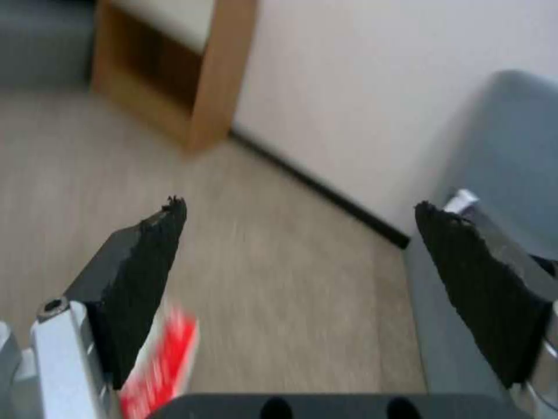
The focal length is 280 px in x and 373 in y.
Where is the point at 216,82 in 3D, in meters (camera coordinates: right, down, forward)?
(-0.215, -0.327, 0.960)

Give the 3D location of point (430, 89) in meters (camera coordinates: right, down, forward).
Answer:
(0.535, -0.321, 0.992)

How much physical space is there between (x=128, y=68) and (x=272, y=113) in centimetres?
56.0

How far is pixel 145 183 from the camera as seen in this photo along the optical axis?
2.454ft

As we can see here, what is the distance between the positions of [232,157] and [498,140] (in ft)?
2.888

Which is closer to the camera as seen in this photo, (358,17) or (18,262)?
(18,262)

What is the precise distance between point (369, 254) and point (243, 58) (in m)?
0.728

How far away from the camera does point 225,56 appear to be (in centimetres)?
95.4

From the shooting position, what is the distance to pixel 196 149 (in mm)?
984

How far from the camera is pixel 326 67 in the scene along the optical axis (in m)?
1.068

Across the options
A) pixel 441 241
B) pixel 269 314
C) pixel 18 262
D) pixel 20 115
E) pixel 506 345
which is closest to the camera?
pixel 506 345

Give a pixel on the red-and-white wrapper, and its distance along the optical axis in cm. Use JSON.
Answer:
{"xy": [163, 361], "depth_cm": 41.9}

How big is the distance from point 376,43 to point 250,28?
46.6 cm

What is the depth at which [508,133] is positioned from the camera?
83.2cm

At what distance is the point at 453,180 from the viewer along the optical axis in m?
0.923

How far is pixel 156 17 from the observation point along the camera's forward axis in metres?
0.846

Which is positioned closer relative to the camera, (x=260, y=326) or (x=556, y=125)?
(x=260, y=326)

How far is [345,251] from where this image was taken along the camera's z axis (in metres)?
0.942
